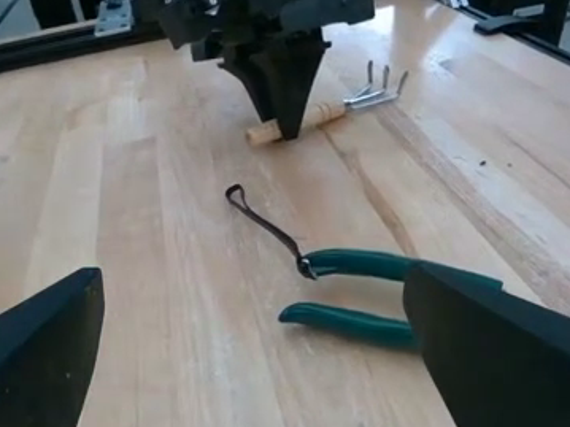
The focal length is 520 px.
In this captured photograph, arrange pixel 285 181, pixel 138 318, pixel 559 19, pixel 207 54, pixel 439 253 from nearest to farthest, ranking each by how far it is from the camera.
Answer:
pixel 138 318
pixel 439 253
pixel 285 181
pixel 207 54
pixel 559 19

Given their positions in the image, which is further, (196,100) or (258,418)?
(196,100)

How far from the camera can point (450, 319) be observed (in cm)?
9.7

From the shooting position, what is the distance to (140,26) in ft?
2.187

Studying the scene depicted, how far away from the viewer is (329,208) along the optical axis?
35.3 centimetres

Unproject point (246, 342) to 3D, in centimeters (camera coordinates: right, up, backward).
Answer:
(-2.1, -6.6, -26.8)

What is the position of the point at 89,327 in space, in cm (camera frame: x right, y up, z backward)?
(-3.7, -2.2, -9.3)

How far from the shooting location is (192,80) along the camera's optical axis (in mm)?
548

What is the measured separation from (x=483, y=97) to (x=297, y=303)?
282mm

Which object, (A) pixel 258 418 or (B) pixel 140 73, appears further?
(B) pixel 140 73

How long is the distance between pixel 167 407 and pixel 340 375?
3.27 inches

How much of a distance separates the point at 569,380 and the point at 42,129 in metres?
0.517

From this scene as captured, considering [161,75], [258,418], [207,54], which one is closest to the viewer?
[258,418]

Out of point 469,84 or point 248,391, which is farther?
point 469,84

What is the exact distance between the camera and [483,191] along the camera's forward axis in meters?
0.355

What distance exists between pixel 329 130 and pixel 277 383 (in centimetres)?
24.1

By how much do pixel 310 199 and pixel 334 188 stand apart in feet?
0.067

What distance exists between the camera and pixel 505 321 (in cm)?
8.3

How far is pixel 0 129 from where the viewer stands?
1.642 feet

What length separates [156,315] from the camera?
28.6cm

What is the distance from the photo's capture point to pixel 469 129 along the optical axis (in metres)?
0.417

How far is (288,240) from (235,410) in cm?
10.4

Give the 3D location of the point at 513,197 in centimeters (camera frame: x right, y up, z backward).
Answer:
(14.1, 1.0, -34.8)
